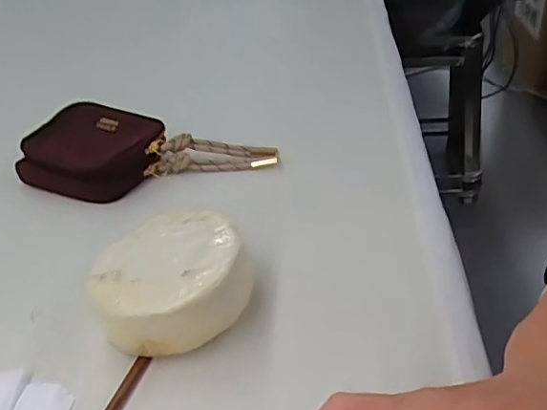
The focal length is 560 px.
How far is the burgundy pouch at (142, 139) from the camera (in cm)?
48.9
